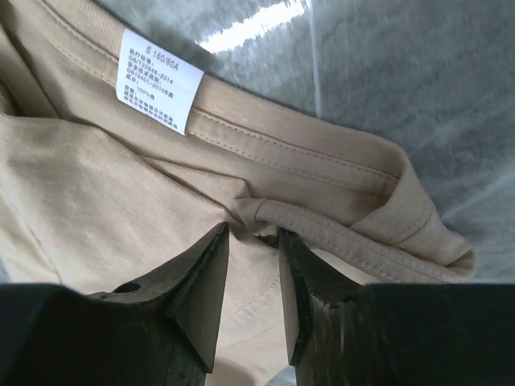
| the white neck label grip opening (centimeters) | 3.1 |
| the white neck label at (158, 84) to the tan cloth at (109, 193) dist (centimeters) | 7.3 |
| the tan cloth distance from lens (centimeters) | 16.3 |
